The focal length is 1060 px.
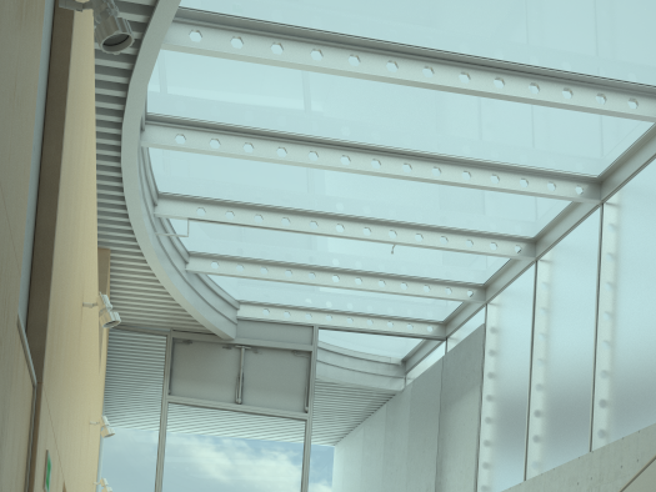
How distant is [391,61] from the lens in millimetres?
9292

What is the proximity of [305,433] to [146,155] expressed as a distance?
5.33m

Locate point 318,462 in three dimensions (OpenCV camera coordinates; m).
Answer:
(-0.18, 2.92, 14.91)

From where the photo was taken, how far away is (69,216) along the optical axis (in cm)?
481

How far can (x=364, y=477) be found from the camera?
14970 mm

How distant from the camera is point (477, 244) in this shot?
41.9ft

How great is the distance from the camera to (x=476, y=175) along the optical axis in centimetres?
1108

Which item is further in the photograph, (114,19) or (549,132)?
(549,132)

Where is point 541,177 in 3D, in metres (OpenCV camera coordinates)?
(2.12, -0.65, 11.23)

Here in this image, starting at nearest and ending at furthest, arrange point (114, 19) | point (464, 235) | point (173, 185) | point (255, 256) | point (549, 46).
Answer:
point (114, 19), point (549, 46), point (173, 185), point (464, 235), point (255, 256)

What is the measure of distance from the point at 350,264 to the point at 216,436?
3058 millimetres

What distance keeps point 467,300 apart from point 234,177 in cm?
406

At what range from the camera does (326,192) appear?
11.9 m

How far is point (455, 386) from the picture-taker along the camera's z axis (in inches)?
592

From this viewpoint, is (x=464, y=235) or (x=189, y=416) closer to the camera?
(x=464, y=235)

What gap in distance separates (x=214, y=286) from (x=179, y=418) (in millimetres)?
1823

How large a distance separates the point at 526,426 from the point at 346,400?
3811mm

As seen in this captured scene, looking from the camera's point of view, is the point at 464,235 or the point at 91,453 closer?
the point at 91,453

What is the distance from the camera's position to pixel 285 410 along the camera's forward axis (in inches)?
596

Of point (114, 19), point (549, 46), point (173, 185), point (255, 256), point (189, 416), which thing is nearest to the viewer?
point (114, 19)

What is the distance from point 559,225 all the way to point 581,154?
1587 mm

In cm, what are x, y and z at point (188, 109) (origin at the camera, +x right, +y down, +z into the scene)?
(-120, -110, 1036)

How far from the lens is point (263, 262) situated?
13944 mm
